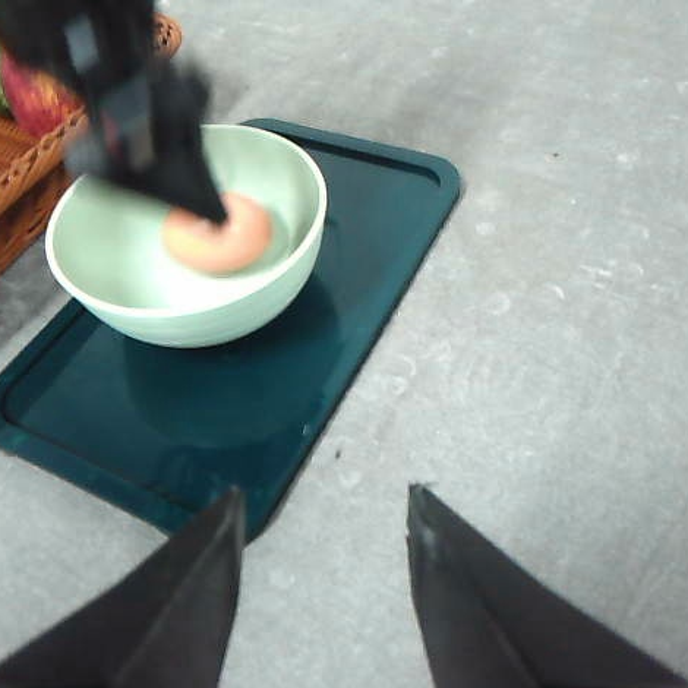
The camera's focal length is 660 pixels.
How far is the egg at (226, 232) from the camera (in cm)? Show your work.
Actual size ~ 5.6 cm
Endpoints: (167, 251), (269, 220)
Size in the image = sqrt((269 - 167)**2 + (251 - 220)**2) = 107 px
Distance = focal length * actual size / size in the image = 660 * 5.6 / 107 = 34.5 cm
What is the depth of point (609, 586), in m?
0.256
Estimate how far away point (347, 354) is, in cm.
32.5
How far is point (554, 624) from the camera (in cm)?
7.8
